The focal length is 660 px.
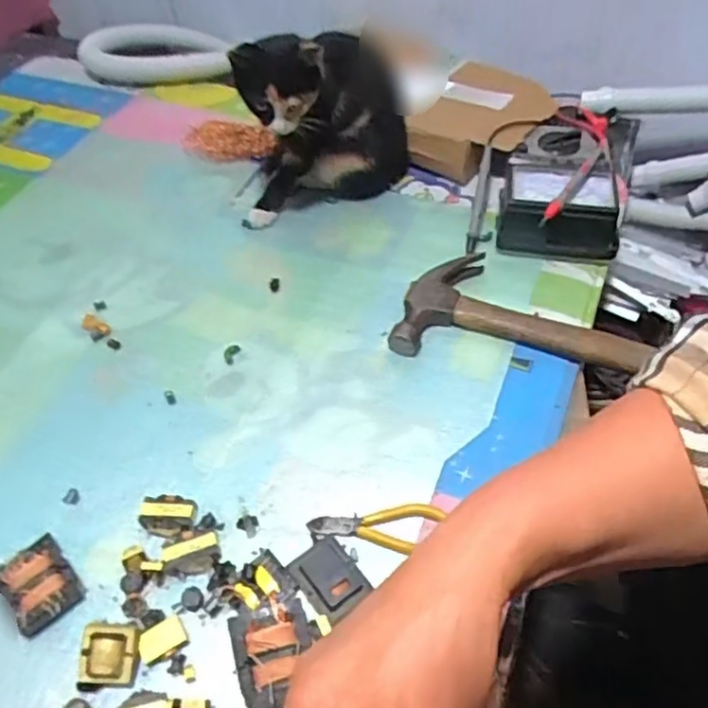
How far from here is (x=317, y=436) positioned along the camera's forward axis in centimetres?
55.6

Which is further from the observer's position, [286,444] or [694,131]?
[694,131]

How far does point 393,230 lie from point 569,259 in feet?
0.590

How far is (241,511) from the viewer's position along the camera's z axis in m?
0.517

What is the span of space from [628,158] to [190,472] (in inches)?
25.36

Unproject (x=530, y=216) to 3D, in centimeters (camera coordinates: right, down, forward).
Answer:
(17.5, -13.7, 66.0)

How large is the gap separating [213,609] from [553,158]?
1.822ft

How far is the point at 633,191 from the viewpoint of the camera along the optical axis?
3.021ft

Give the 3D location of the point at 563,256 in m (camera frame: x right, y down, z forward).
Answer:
(0.209, -0.097, 0.661)

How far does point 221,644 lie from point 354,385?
23.2 centimetres

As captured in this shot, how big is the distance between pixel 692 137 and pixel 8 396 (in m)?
0.859

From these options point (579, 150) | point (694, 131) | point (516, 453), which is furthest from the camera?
point (694, 131)

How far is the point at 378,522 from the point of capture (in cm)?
50.4

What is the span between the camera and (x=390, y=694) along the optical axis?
0.791 feet

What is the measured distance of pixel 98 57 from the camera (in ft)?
3.053

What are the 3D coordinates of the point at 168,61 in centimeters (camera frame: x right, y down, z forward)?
(-24.7, -38.9, 88.6)

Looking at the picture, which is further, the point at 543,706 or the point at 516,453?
the point at 543,706

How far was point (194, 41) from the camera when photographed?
1.002 m

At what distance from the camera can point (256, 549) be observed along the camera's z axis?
1.636 feet

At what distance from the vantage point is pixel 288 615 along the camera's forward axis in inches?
17.68

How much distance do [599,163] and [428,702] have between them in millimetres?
612

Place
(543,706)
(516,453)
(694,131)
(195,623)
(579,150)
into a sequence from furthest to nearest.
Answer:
(694,131) → (579,150) → (543,706) → (516,453) → (195,623)

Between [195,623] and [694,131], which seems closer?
[195,623]
